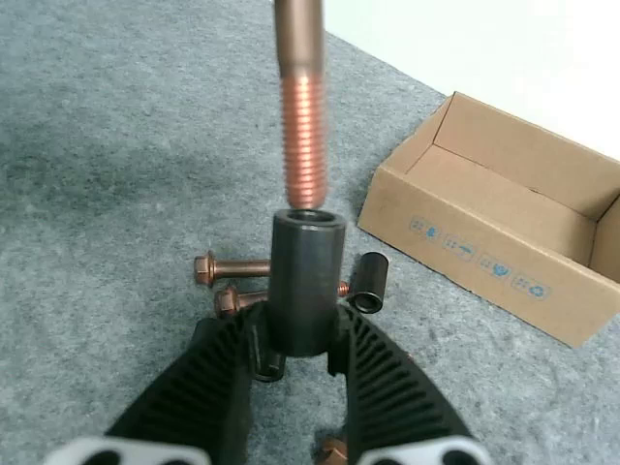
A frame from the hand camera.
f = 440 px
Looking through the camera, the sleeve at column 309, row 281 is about eleven centimetres away.
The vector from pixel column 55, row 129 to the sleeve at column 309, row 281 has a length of twenty-eight centimetres.
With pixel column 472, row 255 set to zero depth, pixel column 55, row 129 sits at six centimetres.
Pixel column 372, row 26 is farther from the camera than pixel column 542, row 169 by fifteen centimetres.
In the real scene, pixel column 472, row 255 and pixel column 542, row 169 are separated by fourteen centimetres, point to point.
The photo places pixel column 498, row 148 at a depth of thirty-five centimetres.
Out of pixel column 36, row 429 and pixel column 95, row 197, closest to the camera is pixel column 36, row 429.
